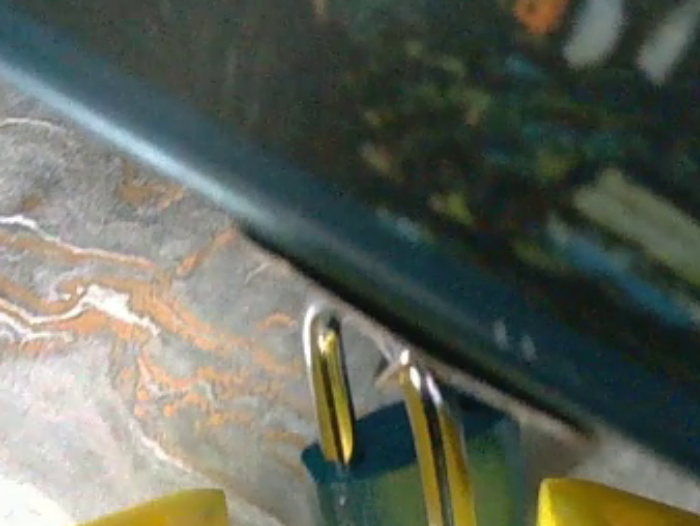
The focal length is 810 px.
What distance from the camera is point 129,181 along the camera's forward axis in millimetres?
114

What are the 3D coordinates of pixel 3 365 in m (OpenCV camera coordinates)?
(-0.048, 0.014, 0.115)

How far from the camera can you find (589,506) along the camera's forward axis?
84 mm

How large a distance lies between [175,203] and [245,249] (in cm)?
1.2

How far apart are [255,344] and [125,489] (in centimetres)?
2.6

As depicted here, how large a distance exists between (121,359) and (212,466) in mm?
19

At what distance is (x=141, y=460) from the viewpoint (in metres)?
0.112

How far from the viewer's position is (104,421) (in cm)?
11.3

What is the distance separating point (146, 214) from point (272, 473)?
0.039 m

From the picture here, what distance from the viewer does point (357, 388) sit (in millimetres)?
109

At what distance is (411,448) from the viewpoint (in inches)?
3.78

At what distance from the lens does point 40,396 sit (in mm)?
114

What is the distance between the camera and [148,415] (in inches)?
4.41

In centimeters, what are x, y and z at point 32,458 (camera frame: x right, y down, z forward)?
(-4.4, 2.7, 11.3)

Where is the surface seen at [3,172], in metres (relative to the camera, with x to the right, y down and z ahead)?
(-0.049, -0.013, 0.116)

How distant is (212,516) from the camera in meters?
0.087

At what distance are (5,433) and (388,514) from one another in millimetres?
56
